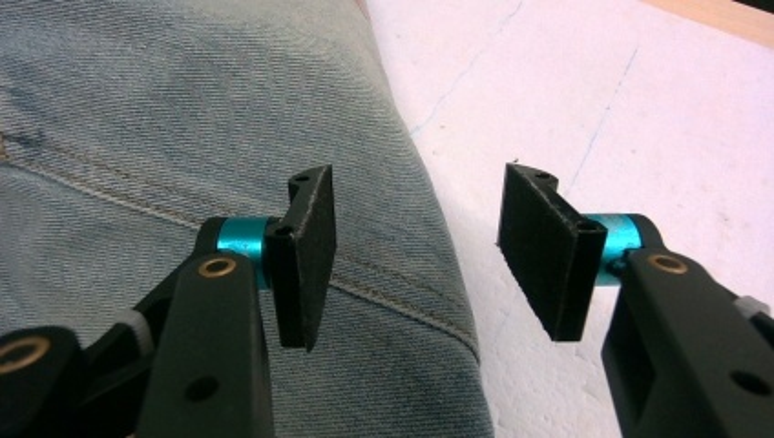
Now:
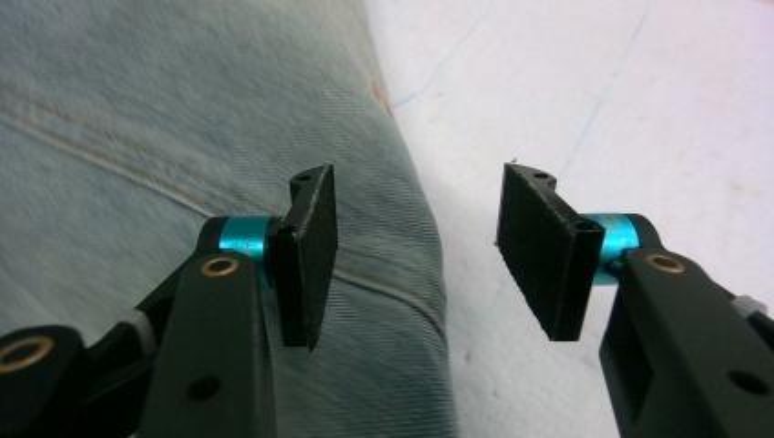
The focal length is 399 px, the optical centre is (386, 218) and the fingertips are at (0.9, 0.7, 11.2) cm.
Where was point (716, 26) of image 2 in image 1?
[702, 63]
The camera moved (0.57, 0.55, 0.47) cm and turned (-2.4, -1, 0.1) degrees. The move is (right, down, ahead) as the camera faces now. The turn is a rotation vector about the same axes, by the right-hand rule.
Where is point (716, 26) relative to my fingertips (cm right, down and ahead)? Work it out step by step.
Same point in image 1: (702, 63)
Lens distortion: small
With the camera's turn undone = (702, 63) rotated by (2.4, 1, -0.1) degrees = (719, 40)
Disparity in y = 40 - 26 = 14 px
Pixels from centre = 40 - 218 = -178 px
Depth = (focal length · move down - pixels from centre · move ahead) / disparity = (399 · 0.55 - (-178) · 0.47) / 14 = (219.45 - (-83.66)) / 14 = 303.11 / 14 = 21.7 cm
Right of the camera ≈ 18.2 cm
Down from the camera ≈ -10.5 cm
From the fingertips = (right, down, depth) - fingertips = (18.2, -10.5, 21.7) - (0.9, 0.7, 11.2) = (17.3, -11.2, 10.5) cm
If I closed now, would that point be between the fingertips? no
